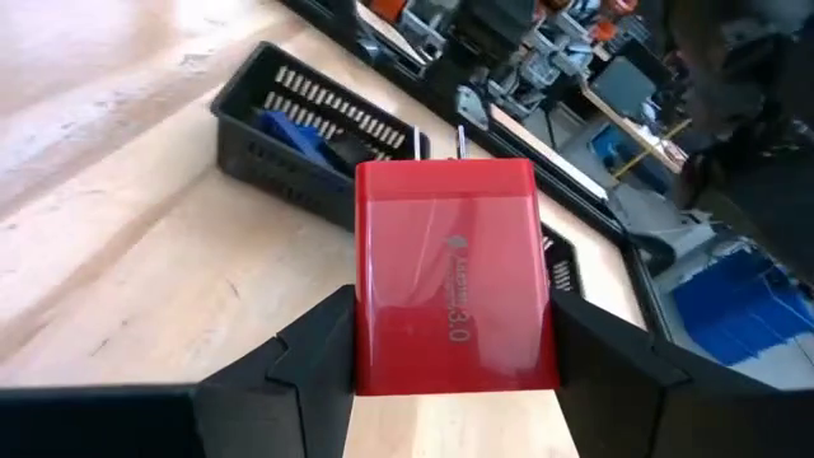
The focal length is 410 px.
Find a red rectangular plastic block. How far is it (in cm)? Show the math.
Position in the image: (455, 331)
Endpoints: (450, 160), (457, 392)
Size in pixels = sqrt((457 - 450)^2 + (392 - 160)^2) = 232 px
Physical size: about 5.2 cm
Distance = focal length * physical size / size in pixels = 410 * 5.2 / 232 = 9.2 cm
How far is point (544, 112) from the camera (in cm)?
342.2
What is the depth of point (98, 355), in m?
0.172
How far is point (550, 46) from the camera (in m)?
1.644
